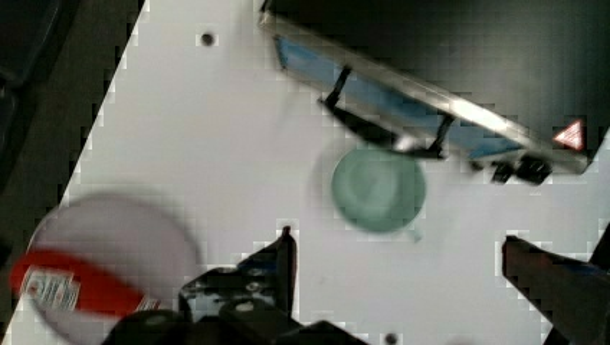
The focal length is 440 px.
The point at column 563, row 266 is at a depth of 13.6 cm.
The photo places the point at column 238, row 312 at a depth of 10.0 cm.
Between the point at column 563, row 266 and the point at column 570, row 269, the distance is 0.4 cm.
Seen from the camera, the point at column 213, row 322 lies at a depth of 10.5 cm.
The point at column 570, row 269 has a depth from the camera of 13.2 cm.
The distance from the point at column 238, row 312 to the point at column 213, row 322 is 0.9 cm.
